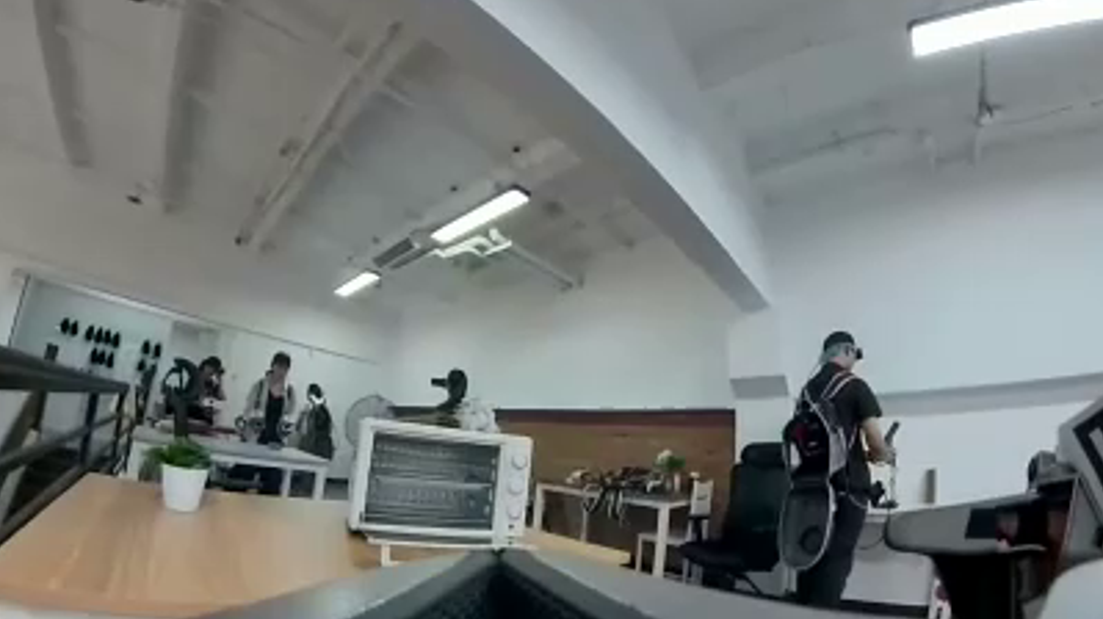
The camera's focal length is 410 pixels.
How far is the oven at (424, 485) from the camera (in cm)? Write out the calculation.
Actual span ≈ 41.9 cm
Edges: (352, 481), (526, 491)
Span in pixels = sqrt((526 - 352)^2 + (491 - 481)^2) = 174 px
Distance from the camera = focal length * actual span / span in pixels = 410 * 41.9 / 174 = 98.7 cm
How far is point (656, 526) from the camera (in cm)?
303.7
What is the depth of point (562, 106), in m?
1.356
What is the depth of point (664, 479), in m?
3.143
